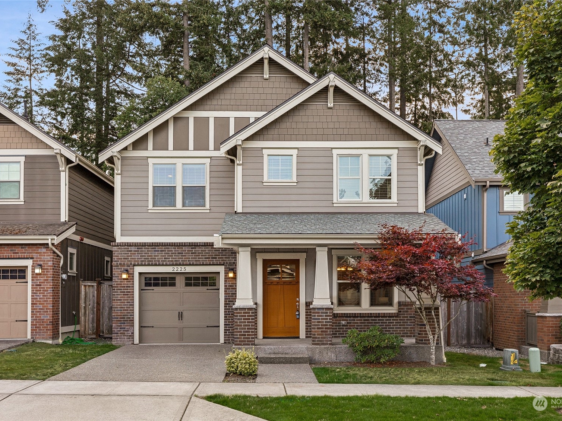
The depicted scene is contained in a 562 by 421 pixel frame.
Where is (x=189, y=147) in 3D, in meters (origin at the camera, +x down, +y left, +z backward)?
(-1.91, 2.78, -17.05)

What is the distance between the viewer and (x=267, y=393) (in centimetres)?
993

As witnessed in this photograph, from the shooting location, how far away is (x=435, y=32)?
112 ft

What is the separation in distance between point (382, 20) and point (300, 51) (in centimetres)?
527

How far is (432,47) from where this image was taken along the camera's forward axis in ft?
110

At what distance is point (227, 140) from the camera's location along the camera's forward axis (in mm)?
15533

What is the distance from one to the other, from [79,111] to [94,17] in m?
6.08

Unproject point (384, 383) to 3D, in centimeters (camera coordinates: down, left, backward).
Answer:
(344, -206, -1110)

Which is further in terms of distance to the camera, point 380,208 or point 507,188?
point 507,188

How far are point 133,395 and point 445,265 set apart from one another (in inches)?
281

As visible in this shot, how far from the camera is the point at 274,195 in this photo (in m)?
16.0

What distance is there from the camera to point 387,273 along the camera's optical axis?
41.5 feet

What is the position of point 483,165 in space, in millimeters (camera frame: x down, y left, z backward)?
(-1605, -7162, -19703)

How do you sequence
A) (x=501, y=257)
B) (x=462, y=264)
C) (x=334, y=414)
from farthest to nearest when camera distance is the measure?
(x=462, y=264)
(x=501, y=257)
(x=334, y=414)

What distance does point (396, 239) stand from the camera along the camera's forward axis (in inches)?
524

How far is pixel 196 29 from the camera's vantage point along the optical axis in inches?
1164

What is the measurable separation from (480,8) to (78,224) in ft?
83.1

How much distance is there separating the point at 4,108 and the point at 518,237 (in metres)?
14.9

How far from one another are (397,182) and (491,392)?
23.1 feet

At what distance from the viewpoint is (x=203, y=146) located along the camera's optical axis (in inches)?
674

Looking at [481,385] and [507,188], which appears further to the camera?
[507,188]

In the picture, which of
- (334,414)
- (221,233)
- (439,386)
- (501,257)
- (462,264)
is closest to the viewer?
(334,414)

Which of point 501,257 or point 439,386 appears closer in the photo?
point 439,386
